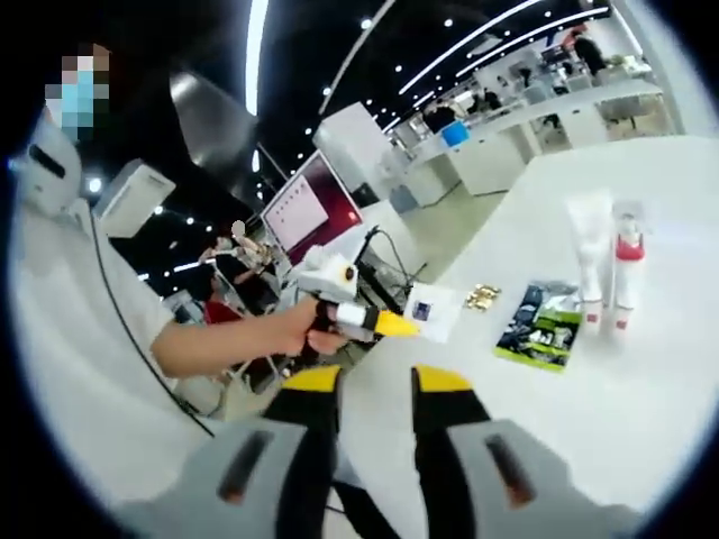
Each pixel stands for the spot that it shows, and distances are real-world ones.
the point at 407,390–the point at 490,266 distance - 0.31 metres
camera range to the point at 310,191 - 0.62 metres
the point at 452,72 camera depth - 4.19 metres
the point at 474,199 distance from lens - 3.05 metres
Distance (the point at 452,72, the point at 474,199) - 4.07 metres
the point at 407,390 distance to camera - 0.35 metres
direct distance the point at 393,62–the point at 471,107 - 2.09 metres
